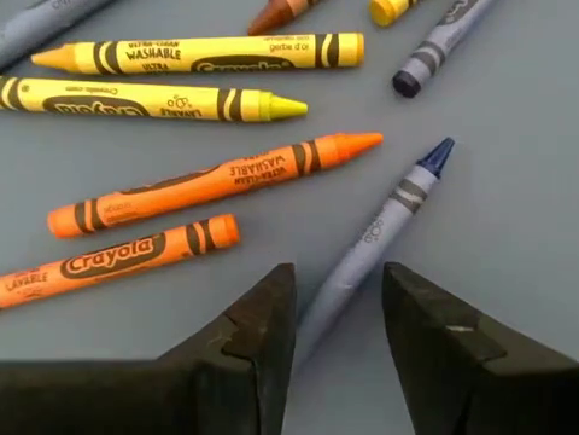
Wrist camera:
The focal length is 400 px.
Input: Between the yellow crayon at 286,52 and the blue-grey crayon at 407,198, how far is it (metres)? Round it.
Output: 0.05 m.
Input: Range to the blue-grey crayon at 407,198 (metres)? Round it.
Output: 0.11 m.
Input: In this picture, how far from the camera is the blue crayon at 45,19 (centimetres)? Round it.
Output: 11 cm.
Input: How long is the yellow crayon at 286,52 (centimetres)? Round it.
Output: 9 cm.
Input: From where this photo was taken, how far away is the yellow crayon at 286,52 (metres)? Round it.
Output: 0.11 m.
